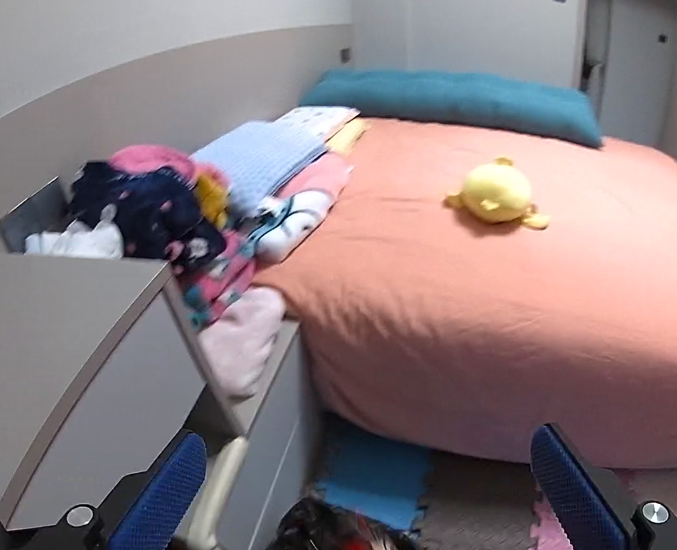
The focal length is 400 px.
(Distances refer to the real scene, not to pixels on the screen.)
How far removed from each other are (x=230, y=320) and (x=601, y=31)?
4.166m

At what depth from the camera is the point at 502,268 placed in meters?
0.793

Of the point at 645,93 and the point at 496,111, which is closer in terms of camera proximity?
the point at 496,111

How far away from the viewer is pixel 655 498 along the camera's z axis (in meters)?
0.676

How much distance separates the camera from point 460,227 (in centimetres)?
92.7

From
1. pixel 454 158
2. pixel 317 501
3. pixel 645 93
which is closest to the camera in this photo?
pixel 317 501

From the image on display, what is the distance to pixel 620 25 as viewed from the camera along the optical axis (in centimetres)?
247.1

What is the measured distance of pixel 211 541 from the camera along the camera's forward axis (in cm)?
43.8

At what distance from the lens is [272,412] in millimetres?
673

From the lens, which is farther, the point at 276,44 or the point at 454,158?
the point at 276,44

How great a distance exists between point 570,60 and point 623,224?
199.4 cm

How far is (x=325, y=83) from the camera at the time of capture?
6.046ft

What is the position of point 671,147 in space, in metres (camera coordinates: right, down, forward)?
(2.628, -1.146, 2.216)

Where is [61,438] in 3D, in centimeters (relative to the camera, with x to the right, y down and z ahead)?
(-23.1, 12.4, 24.5)

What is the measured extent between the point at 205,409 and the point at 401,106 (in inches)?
62.26

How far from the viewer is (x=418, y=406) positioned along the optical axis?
79.2 cm

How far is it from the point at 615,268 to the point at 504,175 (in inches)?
14.28

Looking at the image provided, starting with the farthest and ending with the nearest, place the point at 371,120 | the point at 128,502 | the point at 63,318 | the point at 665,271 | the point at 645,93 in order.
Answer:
the point at 645,93
the point at 371,120
the point at 665,271
the point at 63,318
the point at 128,502

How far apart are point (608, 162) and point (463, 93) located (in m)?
0.706

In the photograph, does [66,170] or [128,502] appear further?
[66,170]

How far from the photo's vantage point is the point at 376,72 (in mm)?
1850

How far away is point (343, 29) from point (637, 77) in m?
2.766

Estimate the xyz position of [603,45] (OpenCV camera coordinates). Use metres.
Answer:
(2.478, -2.347, 2.716)
